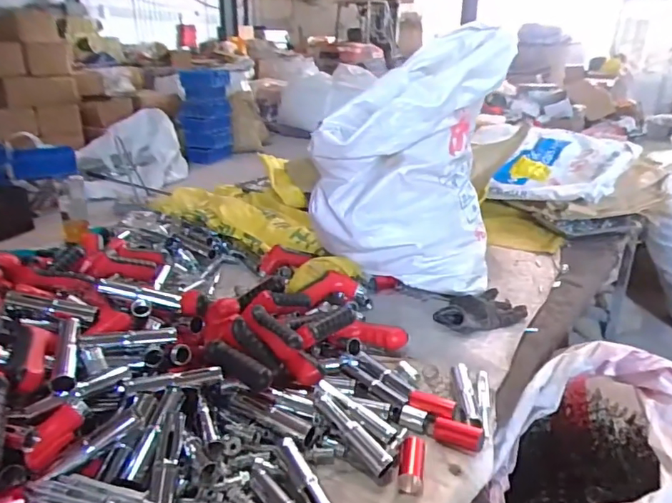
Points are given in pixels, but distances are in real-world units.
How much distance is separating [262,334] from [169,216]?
0.816 meters

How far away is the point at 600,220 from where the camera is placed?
1.483 metres

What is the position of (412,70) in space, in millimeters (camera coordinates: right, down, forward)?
(165, -393, 1110)

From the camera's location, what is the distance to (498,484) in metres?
0.742

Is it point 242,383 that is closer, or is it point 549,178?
point 242,383

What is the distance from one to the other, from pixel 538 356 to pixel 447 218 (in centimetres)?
33.2

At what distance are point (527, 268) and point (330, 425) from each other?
75.4 cm

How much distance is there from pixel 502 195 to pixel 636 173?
1.711 feet

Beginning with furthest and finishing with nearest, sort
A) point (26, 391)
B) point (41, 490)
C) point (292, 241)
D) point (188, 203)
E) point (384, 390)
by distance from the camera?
1. point (188, 203)
2. point (292, 241)
3. point (384, 390)
4. point (26, 391)
5. point (41, 490)

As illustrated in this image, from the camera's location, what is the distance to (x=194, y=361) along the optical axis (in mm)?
725

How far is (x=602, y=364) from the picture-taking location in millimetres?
865

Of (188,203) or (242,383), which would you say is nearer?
(242,383)

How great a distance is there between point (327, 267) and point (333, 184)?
17.1 centimetres

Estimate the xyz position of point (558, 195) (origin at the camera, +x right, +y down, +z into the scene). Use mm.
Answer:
(637, -160, 1464)

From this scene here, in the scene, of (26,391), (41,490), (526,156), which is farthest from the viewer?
(526,156)

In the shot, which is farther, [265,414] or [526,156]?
[526,156]

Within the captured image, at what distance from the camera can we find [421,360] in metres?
0.869

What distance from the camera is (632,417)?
95.0 centimetres

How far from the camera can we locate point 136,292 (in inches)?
30.79

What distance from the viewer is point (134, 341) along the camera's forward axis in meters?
0.704

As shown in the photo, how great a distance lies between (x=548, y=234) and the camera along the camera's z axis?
143.9cm

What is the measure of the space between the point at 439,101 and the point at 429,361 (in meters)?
0.498

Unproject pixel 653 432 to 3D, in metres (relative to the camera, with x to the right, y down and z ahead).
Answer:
(0.447, 0.255, 0.720)
